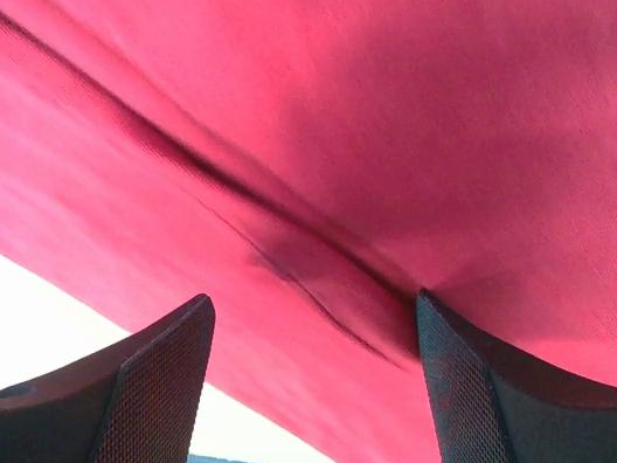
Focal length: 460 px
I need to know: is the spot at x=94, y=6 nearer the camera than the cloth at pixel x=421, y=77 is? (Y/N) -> N
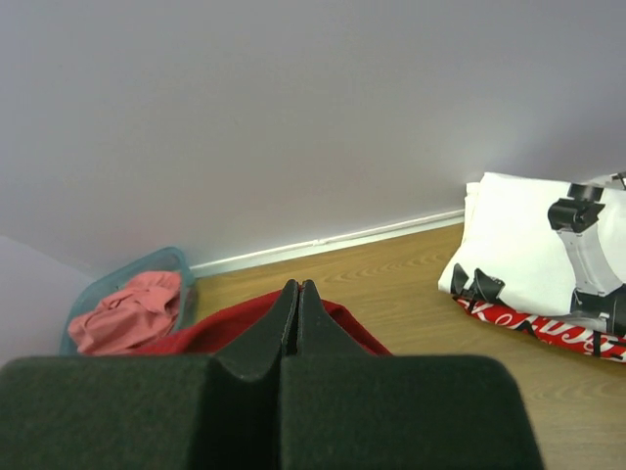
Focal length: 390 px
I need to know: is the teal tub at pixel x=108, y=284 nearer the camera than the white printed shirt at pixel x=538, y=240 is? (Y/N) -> N
